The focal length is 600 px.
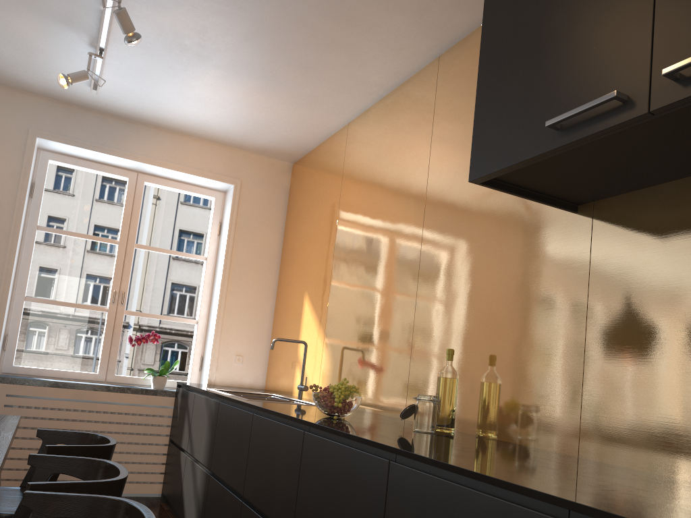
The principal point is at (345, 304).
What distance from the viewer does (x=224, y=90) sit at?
382 centimetres

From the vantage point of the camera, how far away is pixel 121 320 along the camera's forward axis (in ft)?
15.1

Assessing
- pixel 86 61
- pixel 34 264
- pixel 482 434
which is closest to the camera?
pixel 482 434

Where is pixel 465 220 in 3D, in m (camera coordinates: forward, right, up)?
(2.72, 0.55, 0.38)

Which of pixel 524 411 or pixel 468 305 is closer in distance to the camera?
pixel 524 411

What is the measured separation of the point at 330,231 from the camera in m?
4.09

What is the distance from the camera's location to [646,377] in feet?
5.84

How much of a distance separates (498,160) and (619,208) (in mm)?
480

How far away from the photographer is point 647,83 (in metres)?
1.36

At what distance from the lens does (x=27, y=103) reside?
165 inches

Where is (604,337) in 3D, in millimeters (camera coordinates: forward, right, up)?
(1937, 842, -110)

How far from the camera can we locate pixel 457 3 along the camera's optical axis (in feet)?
8.85

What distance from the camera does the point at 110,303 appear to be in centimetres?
457

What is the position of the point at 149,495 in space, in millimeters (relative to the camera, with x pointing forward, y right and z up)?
(4533, -1489, -1456)

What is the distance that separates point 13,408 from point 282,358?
73.4 inches

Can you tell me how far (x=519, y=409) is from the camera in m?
2.23

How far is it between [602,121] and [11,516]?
2.44 m

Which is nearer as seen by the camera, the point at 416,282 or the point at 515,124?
the point at 515,124

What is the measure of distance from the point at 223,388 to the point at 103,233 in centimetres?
5235

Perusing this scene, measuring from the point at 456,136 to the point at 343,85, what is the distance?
1.02 meters

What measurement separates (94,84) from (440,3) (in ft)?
7.91

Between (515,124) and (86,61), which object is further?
(86,61)

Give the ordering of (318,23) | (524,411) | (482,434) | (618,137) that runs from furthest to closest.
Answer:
(318,23) → (482,434) → (524,411) → (618,137)
